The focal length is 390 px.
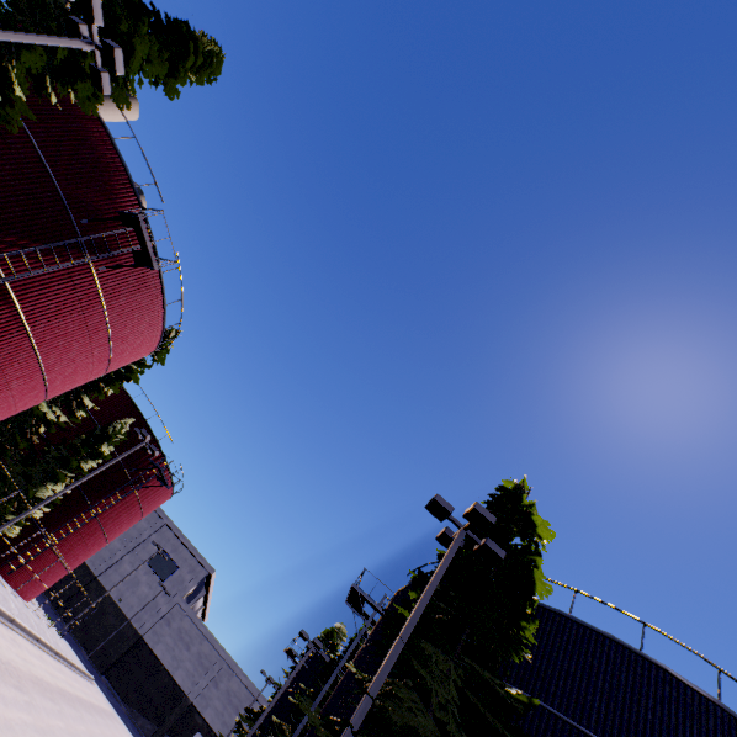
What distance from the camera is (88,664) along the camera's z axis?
148ft

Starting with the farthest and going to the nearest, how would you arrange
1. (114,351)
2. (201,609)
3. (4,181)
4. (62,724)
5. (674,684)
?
1. (201,609)
2. (114,351)
3. (62,724)
4. (4,181)
5. (674,684)

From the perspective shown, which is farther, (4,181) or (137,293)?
(137,293)

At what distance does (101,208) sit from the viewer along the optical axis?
55.5ft

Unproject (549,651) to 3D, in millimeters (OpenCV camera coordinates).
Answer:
(5879, 9233, 13288)

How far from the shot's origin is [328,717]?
26.8 feet

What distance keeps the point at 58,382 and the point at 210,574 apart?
156 feet

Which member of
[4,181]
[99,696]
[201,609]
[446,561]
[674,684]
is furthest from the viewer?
[201,609]

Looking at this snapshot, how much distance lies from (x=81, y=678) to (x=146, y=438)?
2173cm

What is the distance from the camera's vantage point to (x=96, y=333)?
748 inches

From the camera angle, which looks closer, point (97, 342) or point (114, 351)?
point (97, 342)

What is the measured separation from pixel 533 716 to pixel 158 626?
56.2m

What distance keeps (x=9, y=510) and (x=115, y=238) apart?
18.2m

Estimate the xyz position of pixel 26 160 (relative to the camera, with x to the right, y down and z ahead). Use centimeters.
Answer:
(-1338, -813, 1487)

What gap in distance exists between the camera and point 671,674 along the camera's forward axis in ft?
41.2

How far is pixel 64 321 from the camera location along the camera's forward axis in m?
17.3

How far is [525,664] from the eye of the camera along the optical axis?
13.1 metres

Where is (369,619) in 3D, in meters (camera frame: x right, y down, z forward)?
(-0.01, 12.52, 20.04)

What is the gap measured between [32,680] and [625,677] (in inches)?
863

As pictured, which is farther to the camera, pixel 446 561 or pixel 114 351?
pixel 114 351

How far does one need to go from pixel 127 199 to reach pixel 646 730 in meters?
26.7

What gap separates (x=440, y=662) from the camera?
394 inches

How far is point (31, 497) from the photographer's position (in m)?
23.2
